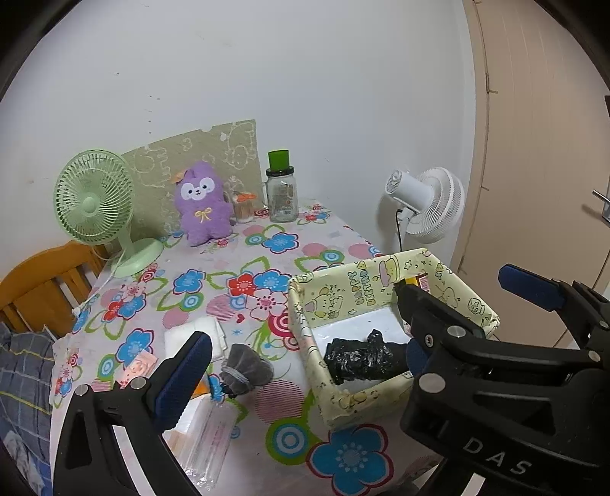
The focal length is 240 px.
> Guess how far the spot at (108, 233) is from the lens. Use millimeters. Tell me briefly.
Approximately 374 mm.
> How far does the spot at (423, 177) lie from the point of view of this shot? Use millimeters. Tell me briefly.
Close to 741 mm.
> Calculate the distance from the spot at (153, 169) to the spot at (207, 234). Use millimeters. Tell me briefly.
It's about 268 mm.
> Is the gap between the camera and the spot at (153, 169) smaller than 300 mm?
no
